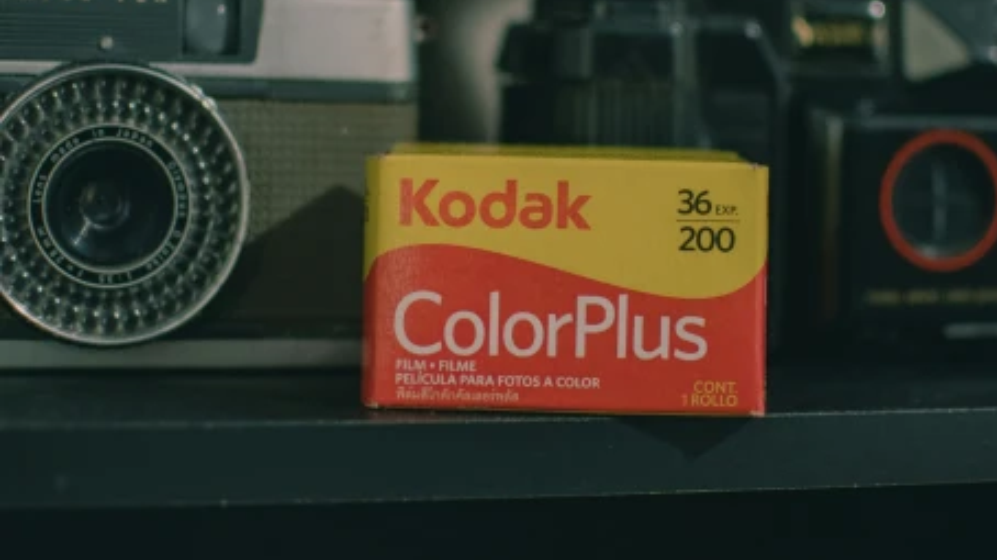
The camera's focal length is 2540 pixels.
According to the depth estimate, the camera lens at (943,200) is 16.4 inches from the camera.
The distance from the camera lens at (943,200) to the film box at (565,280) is 3.1 inches.
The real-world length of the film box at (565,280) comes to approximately 2.3 inches.
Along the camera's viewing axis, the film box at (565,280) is 14.5 inches out.
